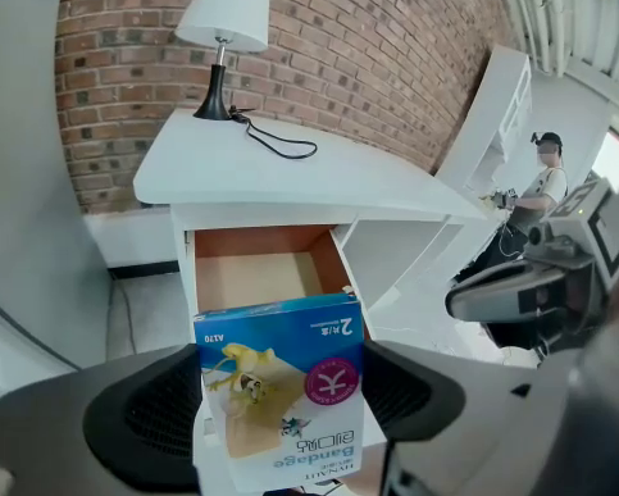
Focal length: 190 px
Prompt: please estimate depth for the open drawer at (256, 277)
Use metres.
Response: Estimated at 0.399 metres.

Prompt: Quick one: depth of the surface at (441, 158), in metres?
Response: The depth is 1.441 metres.

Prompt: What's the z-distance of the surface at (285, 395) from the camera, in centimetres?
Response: That's 7.8 centimetres.

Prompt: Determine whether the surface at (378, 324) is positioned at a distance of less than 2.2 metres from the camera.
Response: yes

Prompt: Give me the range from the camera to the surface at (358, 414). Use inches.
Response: About 3.3 inches.

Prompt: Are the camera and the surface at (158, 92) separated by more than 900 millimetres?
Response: no

